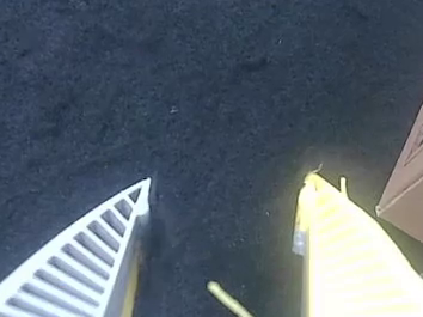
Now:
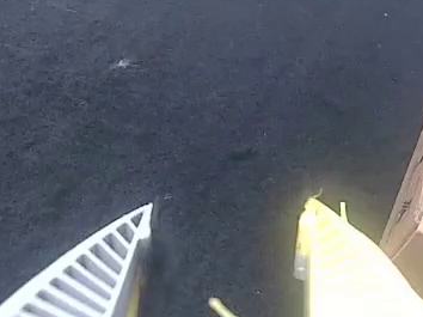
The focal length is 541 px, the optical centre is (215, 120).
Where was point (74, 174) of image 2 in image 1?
[74, 85]
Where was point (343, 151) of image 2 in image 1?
[365, 62]
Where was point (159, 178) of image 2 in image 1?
[165, 91]
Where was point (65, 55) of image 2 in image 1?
out of view
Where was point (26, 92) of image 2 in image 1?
out of view
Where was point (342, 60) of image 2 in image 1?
out of view
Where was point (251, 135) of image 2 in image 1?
[265, 43]
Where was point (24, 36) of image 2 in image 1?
out of view
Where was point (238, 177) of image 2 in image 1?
[250, 90]
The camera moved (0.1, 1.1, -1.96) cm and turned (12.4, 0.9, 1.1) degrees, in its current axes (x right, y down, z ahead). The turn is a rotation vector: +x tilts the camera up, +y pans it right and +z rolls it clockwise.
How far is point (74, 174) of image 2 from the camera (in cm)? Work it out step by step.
Match in image 1: (74, 85)
Lens distortion: small
With the camera's turn undone = (74, 85) rotated by (-12.4, -0.9, -1.1) degrees = (64, 206)
Parallax in y = 206 − 174 = 32 px
Pixels from centre = 206 − 120 = 86 px
Depth = (focal length × move down − pixels from centre × move ahead) / parallax = (541 × 1.1 − 86 × (-1.96)) / 32 = (595.1 − (-168.56)) / 32 = 763.66 / 32 = 23.9 cm
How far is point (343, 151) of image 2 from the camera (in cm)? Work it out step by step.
Match in image 1: (365, 62)
Lens distortion: small
With the camera's turn undone = (365, 62) rotated by (-12.4, -0.9, -1.1) degrees = (356, 177)
Parallax in y = 177 − 151 = 26 px
Pixels from centre = 177 − 120 = 57 px
Depth = (focal length × move down − pixels from centre × move ahead) / parallax = (541 × 1.1 − 57 × (-1.96)) / 26 = (595.1 − (-111.72)) / 26 = 706.82 / 26 = 27.2 cm
